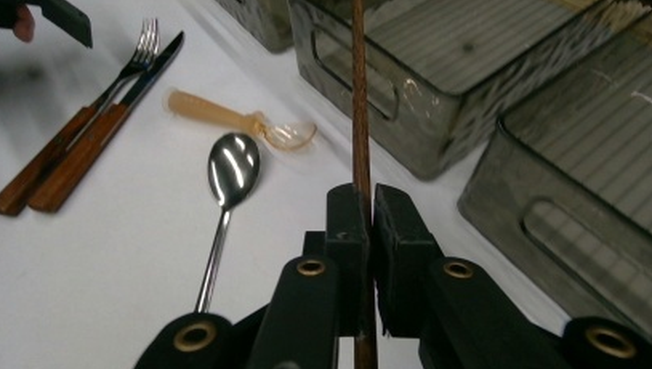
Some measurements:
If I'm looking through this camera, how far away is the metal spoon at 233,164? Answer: roughly 0.231 m
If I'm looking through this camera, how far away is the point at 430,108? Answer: roughly 0.179 m
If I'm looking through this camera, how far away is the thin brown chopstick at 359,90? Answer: roughly 0.134 m
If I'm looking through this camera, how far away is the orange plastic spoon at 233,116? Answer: roughly 0.259 m
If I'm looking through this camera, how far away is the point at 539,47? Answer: roughly 0.181 m
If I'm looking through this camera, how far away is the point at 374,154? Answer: roughly 0.243 m
